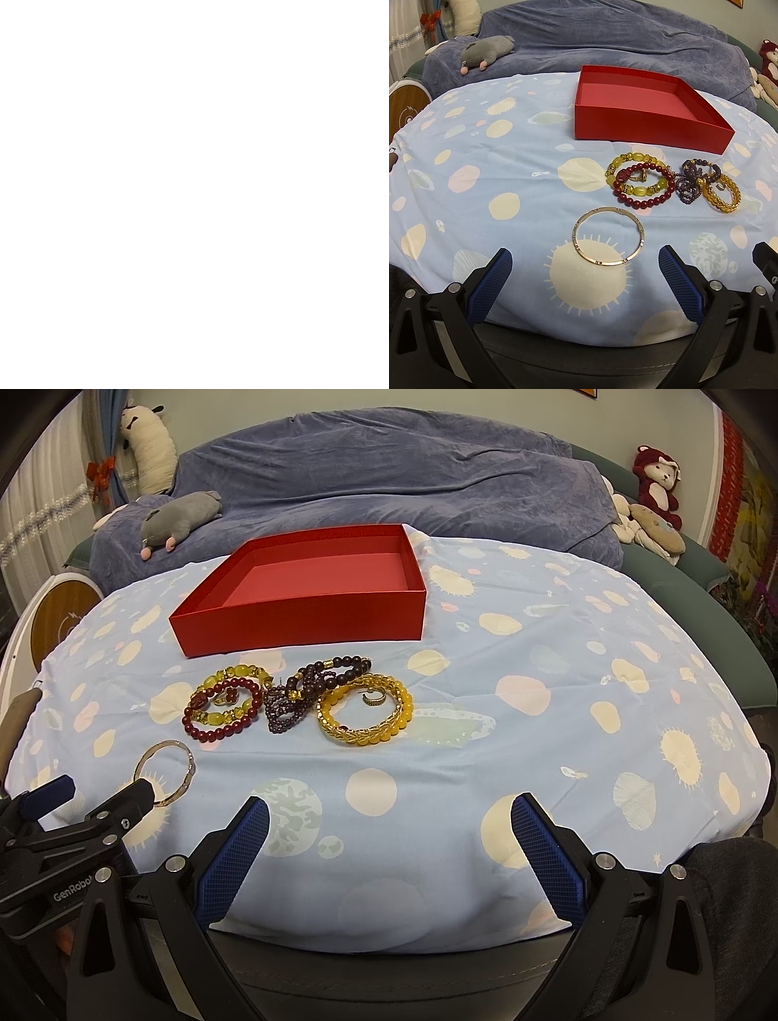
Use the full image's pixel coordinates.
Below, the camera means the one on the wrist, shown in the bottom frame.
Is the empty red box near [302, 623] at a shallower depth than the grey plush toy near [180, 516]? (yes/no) Yes
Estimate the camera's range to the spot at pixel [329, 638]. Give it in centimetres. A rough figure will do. Approximately 26 centimetres.
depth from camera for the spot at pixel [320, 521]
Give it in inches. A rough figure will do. Close to 32 inches.
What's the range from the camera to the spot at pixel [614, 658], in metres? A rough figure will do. The camera is 0.26 metres from the spot at pixel [614, 658].
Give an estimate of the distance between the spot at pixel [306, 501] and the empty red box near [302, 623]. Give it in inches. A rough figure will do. It's about 47 inches.
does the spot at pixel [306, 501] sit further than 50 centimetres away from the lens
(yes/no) Yes
